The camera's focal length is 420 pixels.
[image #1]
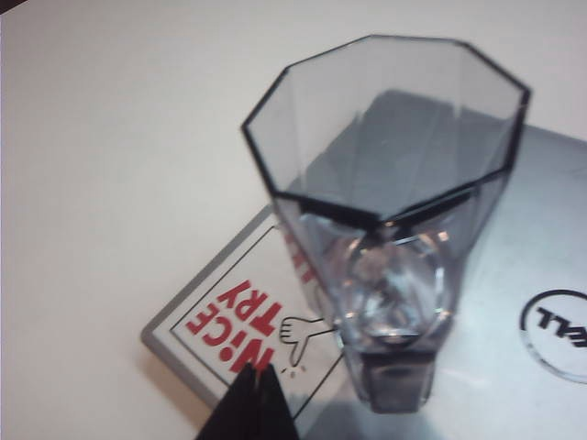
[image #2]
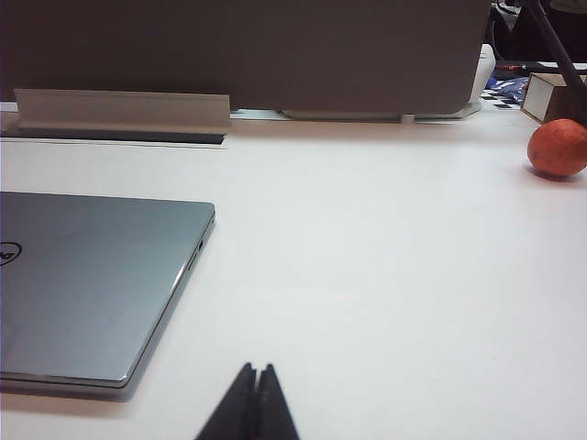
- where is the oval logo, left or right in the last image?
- Left
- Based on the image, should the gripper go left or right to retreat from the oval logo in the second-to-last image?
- Left
